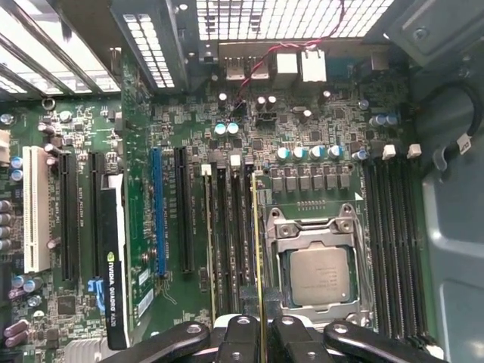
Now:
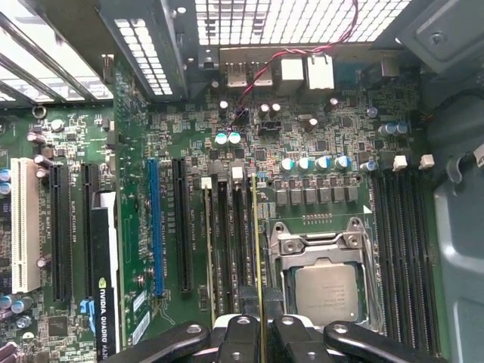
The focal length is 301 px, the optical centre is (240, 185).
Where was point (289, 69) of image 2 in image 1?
[284, 63]
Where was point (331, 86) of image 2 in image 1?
[323, 79]
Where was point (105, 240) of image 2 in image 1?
[113, 217]
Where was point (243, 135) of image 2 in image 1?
[241, 126]
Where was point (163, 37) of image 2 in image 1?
[167, 32]
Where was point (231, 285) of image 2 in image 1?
[229, 267]
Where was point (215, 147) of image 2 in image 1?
[214, 137]
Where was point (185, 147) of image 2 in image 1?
[186, 137]
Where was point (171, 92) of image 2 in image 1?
[173, 85]
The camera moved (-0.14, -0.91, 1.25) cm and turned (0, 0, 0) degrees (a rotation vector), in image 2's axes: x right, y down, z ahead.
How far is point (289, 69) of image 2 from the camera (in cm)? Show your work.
Same point in image 1: (284, 63)
Lens distortion: small
Without the rotation = (284, 63) rotated by (0, 0, 0) degrees = (284, 63)
Parallax in y = 63 − 69 = -6 px, too small to triangulate
Depth by eye ≈ 19.5 cm
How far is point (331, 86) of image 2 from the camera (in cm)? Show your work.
Same point in image 1: (323, 79)
Lens distortion: small
Without the rotation = (323, 79) rotated by (0, 0, 0) degrees = (323, 79)
Parallax in x = 323 − 331 = -8 px, too small to triangulate
Depth by eye ≈ 19.5 cm
